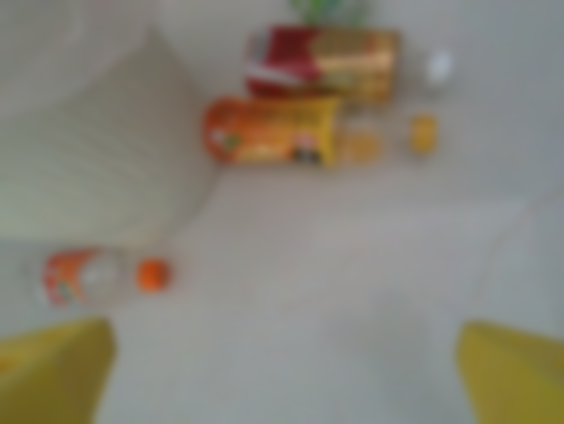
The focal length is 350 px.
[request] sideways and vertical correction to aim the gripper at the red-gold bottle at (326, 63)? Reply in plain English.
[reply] 3.6 cm right and 5.2 cm up to line up with the red-gold bottle at (326, 63).
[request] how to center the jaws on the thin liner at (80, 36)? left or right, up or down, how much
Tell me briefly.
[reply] 8.9 cm left and 7.4 cm up, then it's aligned.
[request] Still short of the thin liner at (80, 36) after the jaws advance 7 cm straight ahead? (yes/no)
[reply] yes
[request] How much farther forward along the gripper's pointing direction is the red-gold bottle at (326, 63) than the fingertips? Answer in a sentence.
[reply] I'd say 25.7 cm.
